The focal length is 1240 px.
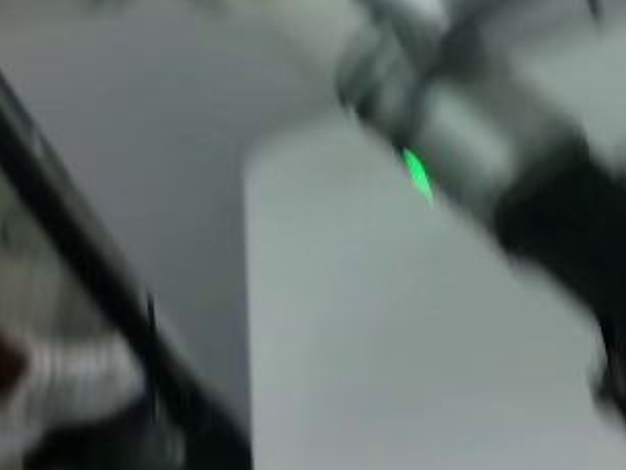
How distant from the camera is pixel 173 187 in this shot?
2.917 ft

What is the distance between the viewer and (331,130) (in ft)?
2.638

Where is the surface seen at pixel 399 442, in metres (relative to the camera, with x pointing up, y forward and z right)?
(-0.094, 0.569, 0.039)

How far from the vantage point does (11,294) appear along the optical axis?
2271 mm

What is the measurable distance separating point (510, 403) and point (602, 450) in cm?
5.4

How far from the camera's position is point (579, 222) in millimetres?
423

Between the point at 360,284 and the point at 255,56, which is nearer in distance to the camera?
the point at 360,284

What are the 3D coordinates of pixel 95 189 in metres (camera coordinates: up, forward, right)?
(0.032, 0.888, -0.152)

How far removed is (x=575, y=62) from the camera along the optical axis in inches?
29.73

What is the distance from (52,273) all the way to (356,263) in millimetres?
1654

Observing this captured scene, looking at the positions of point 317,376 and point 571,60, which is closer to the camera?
point 317,376

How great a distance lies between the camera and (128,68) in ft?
2.698

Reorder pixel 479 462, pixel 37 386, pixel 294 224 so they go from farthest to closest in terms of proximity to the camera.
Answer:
pixel 37 386, pixel 294 224, pixel 479 462

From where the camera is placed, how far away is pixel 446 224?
679 millimetres

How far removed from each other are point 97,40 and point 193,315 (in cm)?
25.2

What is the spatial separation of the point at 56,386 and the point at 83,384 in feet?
0.108

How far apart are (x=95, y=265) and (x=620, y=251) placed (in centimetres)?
104.5

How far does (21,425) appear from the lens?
167.0cm

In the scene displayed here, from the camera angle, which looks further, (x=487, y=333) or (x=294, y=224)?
(x=294, y=224)

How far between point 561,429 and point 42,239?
6.374ft

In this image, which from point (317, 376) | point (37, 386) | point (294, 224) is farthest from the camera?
point (37, 386)

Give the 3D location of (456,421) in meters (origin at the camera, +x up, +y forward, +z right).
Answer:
(-0.084, 0.564, 0.065)

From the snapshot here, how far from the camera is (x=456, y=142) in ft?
1.423
